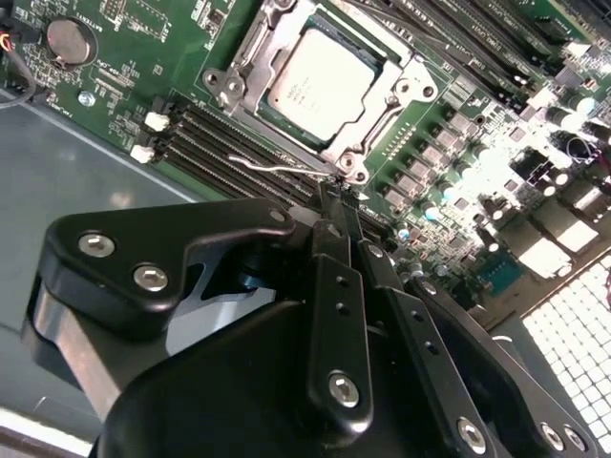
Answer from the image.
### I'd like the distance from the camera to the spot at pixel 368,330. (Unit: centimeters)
9.2cm or so.

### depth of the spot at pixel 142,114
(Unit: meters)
The spot at pixel 142,114 sits about 0.202m away.

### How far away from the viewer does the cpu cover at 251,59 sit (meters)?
About 0.181m.

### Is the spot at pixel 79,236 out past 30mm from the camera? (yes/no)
yes

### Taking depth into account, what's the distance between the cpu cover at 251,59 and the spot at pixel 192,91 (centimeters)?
Around 3.7cm, point to point.

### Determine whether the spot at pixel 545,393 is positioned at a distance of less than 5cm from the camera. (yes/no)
no

